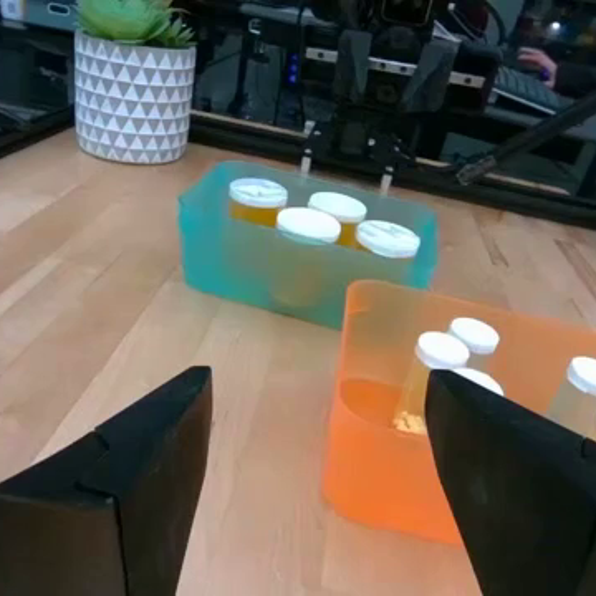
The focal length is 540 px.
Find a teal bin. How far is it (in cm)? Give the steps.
Location: (247, 265)
Endpoints: (179, 215), (429, 280)
Size in pixels = sqrt((429 - 179)**2 + (280 - 215)**2) = 258 px
True size ~ 17.5 cm
Distance = focal length * true size / size in pixels = 540 * 17.5 / 258 = 36.6 cm
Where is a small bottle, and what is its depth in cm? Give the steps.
Location: (255, 192)
Endpoints: (228, 195), (285, 206)
Size in pixels = sqrt((285 - 228)**2 + (206 - 195)**2) = 58 px
True size ~ 4.4 cm
Distance = focal length * true size / size in pixels = 540 * 4.4 / 58 = 41.0 cm
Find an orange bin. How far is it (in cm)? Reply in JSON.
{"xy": [384, 490], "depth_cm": 23.5}
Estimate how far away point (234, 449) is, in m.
0.28
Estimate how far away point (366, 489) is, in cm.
23.8
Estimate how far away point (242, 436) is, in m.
0.29
